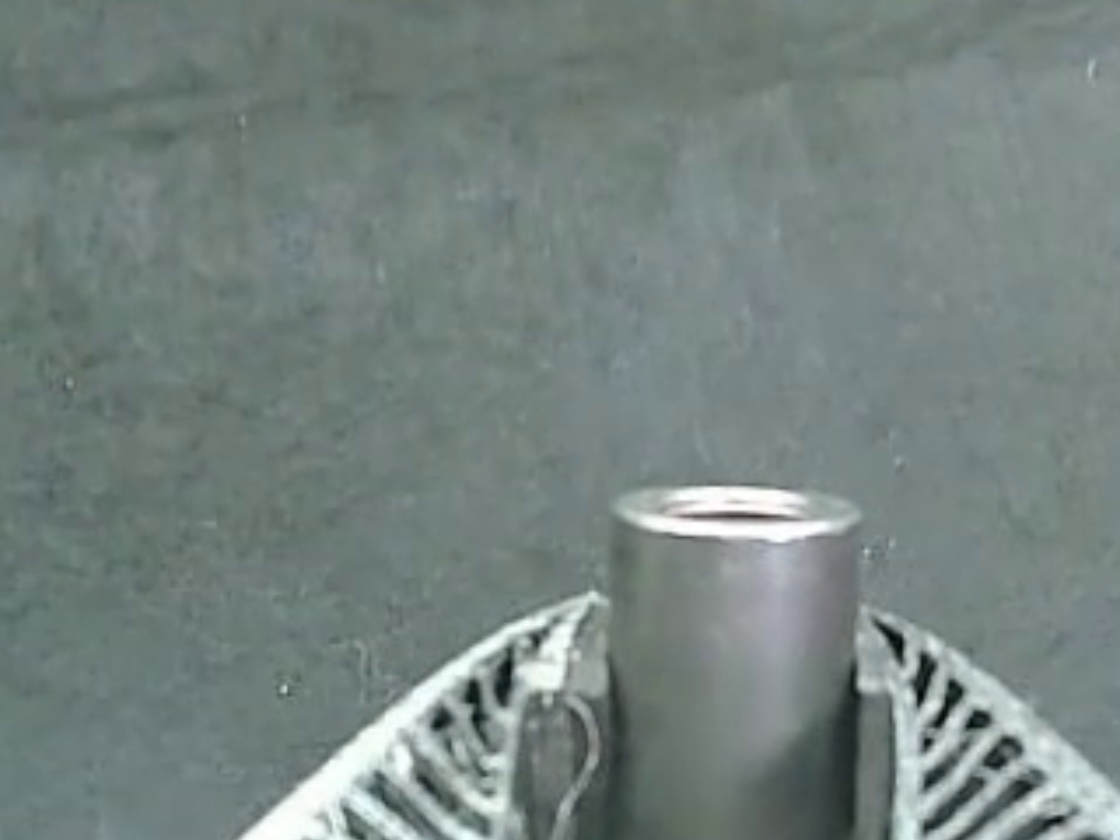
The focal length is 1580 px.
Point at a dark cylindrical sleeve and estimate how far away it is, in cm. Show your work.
Pixel: (733, 778)
Opposite edges: (610, 743), (858, 756)
Size in the image = √((858 - 610)² + (756 - 743)²) = 248 px
Physical size ≈ 1.9 cm
Depth = focal length · physical size / size in the image = 1580 · 1.9 / 248 = 12.1 cm
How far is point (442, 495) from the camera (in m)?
0.298
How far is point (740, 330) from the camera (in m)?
0.320
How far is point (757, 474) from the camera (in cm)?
30.8
